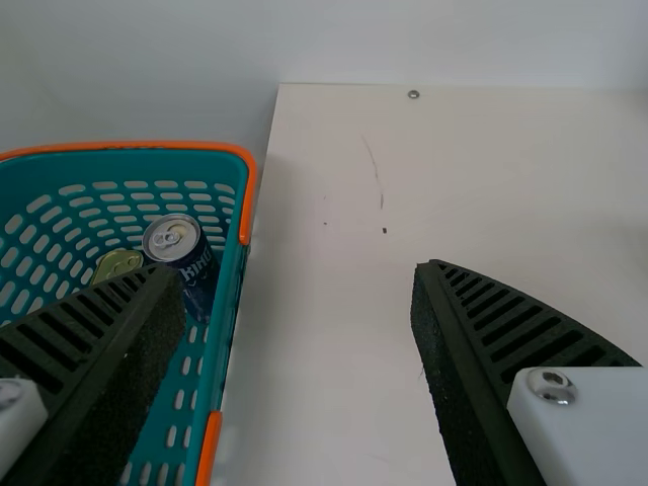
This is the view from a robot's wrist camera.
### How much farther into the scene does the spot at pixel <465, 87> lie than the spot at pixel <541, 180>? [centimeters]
8.2 cm

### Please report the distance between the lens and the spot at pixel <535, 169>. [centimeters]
42.1 cm

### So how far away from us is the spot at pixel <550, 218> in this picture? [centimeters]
38.7 cm

